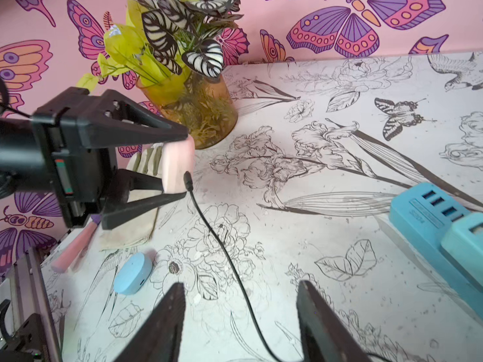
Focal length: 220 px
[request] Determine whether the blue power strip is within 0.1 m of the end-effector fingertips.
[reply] nope
